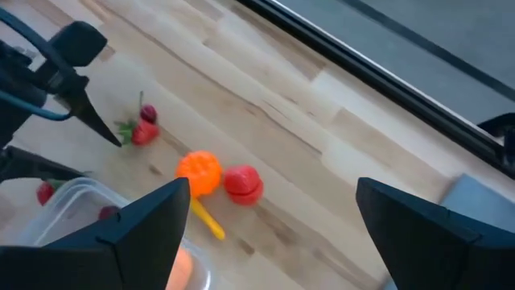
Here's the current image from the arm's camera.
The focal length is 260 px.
Switching this landscape shot to portrait by rotating it 90 degrees to the left, is the orange fruit located at 199,167 above or below the red fruit located at 45,190?
=> above
Which side edge, right or left, could the red fruit located at 45,190 reach with the shorter sideways trip?
=> left
